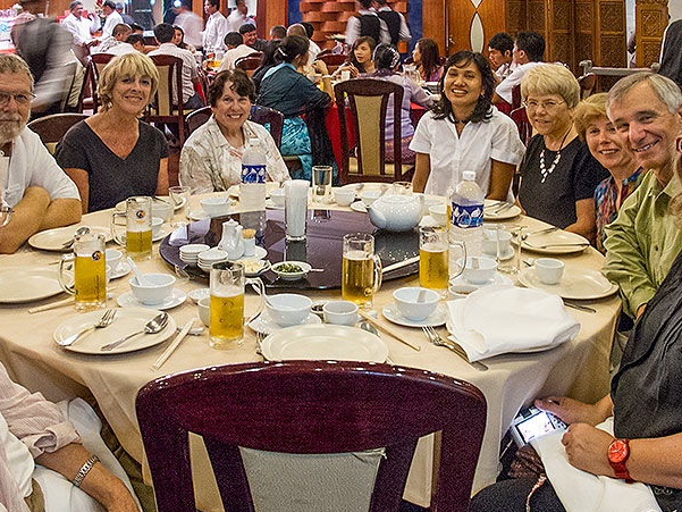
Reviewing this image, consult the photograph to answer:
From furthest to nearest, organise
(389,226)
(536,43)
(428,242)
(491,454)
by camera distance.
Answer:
(536,43)
(389,226)
(428,242)
(491,454)

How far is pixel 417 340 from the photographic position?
1.80 metres

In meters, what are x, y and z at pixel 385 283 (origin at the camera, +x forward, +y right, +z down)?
(2.17, 0.12, 0.07)

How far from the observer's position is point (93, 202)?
10.9ft

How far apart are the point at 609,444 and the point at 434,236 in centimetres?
72

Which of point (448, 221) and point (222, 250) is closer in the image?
point (222, 250)

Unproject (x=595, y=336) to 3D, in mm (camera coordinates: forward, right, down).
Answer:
(1850, 570, 180)

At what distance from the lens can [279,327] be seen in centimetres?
183

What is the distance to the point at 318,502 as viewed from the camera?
3.42 feet

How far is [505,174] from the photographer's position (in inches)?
149

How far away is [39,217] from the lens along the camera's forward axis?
8.69 feet

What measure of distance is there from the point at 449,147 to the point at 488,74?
14.9 inches

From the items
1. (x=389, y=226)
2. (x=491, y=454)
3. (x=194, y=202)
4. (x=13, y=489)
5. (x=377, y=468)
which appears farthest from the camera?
(x=194, y=202)

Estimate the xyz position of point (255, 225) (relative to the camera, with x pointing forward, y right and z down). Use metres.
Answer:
(2.70, -0.28, -0.10)

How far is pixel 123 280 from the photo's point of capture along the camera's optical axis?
7.27ft

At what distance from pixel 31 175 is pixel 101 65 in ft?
16.7

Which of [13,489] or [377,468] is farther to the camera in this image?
[13,489]

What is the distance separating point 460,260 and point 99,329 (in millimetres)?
899

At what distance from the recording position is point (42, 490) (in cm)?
155

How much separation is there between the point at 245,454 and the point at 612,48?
30.0ft

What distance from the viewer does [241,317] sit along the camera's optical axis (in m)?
1.75

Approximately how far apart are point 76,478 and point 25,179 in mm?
1520
